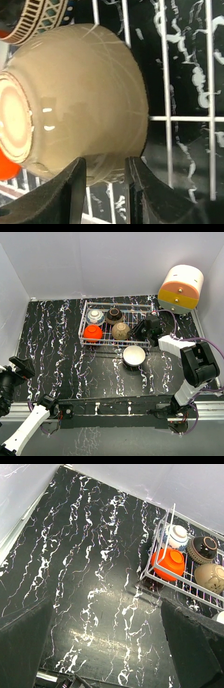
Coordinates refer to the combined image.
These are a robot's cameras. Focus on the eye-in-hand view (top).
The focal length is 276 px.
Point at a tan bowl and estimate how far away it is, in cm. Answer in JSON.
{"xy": [85, 100], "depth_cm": 14.4}
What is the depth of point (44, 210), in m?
0.073
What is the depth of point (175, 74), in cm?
19.8
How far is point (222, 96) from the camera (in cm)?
17.7
